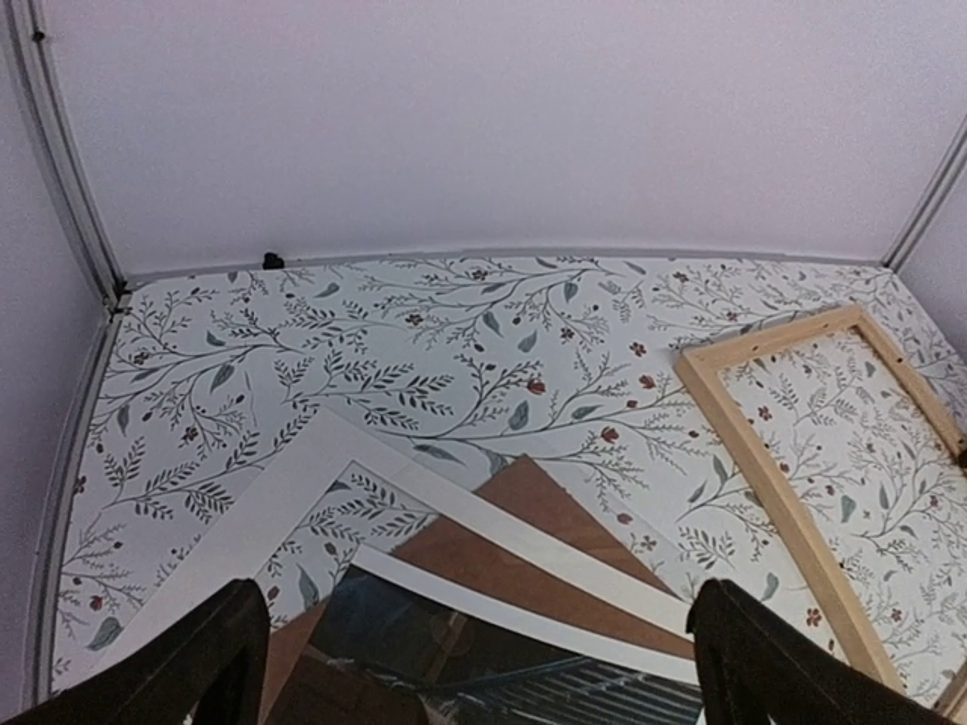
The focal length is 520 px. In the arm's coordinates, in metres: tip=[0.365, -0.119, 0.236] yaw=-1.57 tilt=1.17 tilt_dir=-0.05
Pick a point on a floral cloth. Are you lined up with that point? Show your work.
Floral cloth: pixel (478, 363)
Spot straight below the gripper: (429, 690)
Error right in the picture: about 0.028 m
Error up in the picture: about 0.265 m
Picture right, in the arm's axes = (cos(yaw), sin(yaw)) = (cos(-1.57), sin(-1.57)) = (0.001, -1.000)
Picture up, in the arm's axes = (-sin(yaw), cos(yaw)) = (1.000, 0.001)
Move = error right * picture right + error up * picture up = 0.028 * (0.001, -1.000) + 0.265 * (1.000, 0.001) = (0.265, -0.028) m
Target = tip + move = (0.365, -0.119) + (0.265, -0.028) = (0.630, -0.147) m
Distance to move = sqrt(0.265^2 + (-0.028)^2) = 0.266 m
Lined up (within 0.02 m)? 0.266 >= 0.02, so no
